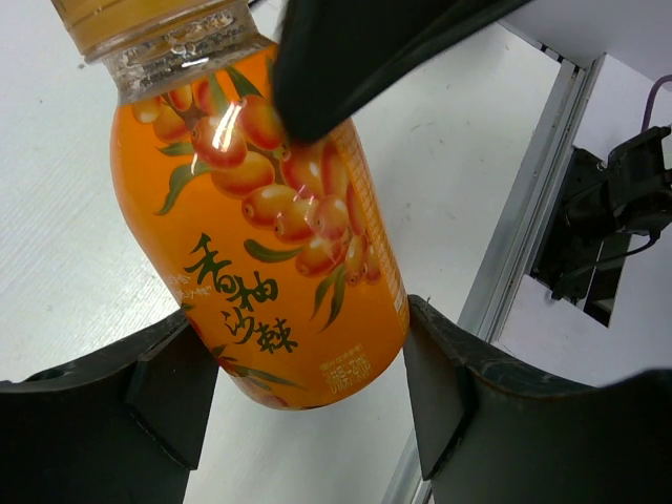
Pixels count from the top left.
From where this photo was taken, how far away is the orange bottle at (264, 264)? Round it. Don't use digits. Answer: Nine centimetres.
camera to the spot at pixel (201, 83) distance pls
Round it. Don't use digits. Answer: Eight centimetres.
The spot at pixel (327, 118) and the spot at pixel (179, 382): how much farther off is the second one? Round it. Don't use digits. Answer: Three centimetres.
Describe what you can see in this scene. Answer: A bottle with an orange label, showing berries, green leaves and Chinese characters, is tilted between black gripper fingers. Behind it is a pale, slightly marked surface with a metal strip along its edge. Off to the right is some black equipment with cables.
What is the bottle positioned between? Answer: Your black gripper fingers
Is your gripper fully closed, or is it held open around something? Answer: Held open around something
